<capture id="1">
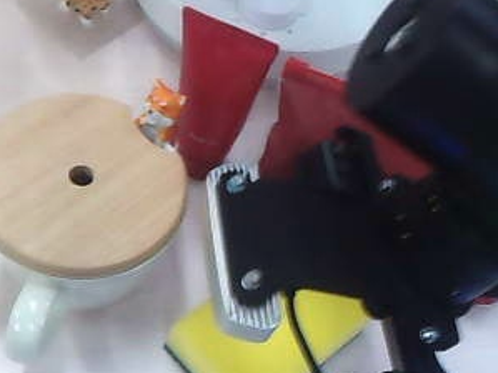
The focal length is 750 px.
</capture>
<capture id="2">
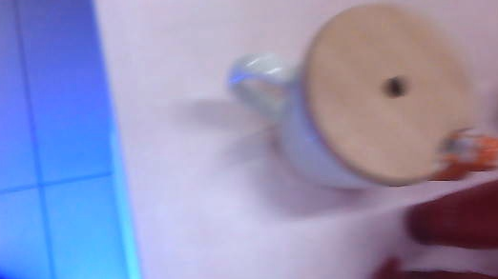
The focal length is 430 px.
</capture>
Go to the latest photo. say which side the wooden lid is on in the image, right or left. Right.
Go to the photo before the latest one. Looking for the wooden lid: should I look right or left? Left.
